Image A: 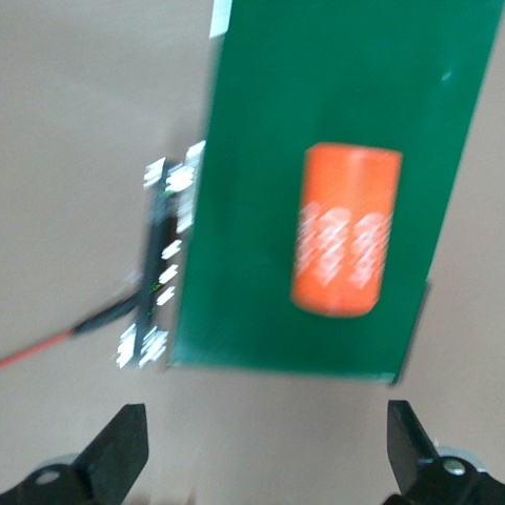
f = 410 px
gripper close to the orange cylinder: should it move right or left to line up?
right

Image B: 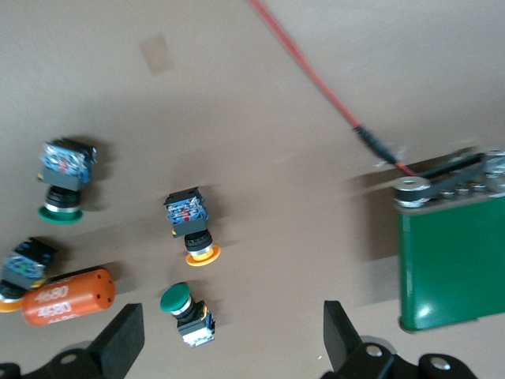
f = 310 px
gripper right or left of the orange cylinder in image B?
right

